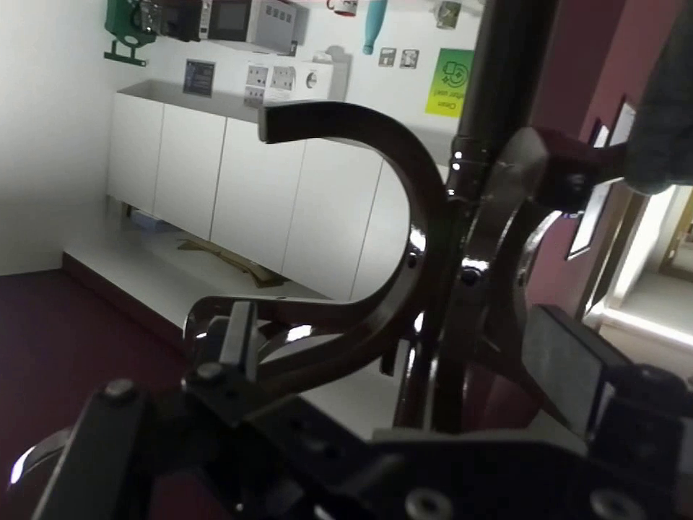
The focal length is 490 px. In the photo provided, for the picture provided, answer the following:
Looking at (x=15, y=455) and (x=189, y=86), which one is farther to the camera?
(x=189, y=86)

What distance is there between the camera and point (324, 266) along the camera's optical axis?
96.08 inches

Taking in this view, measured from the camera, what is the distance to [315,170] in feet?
7.907

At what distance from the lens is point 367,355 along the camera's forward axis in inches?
11.80

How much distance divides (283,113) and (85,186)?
356.1 centimetres

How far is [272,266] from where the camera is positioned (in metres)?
2.624

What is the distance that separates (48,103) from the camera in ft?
9.680

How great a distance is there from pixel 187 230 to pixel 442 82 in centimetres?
166.4

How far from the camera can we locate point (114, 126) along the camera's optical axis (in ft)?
10.845

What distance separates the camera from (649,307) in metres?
5.866

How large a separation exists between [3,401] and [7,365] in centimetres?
29.8

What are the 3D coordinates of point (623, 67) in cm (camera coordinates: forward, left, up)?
(167.8, -87.3, 61.3)

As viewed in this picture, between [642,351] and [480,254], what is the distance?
490.4 centimetres

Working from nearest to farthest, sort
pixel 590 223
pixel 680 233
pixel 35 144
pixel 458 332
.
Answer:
pixel 458 332 → pixel 590 223 → pixel 35 144 → pixel 680 233

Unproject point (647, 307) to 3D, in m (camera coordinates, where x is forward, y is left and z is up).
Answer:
(5.852, -3.289, -0.522)

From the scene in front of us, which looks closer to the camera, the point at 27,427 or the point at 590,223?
the point at 27,427

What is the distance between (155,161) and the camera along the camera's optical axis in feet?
10.113
